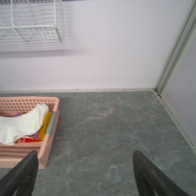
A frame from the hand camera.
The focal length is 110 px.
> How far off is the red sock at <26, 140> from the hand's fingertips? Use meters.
The fingertips are 0.356 meters from the red sock at <26, 140>.
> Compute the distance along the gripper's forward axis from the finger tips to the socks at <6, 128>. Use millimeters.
About 214 millimeters along the axis.
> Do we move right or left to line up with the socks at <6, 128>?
Left, I think.
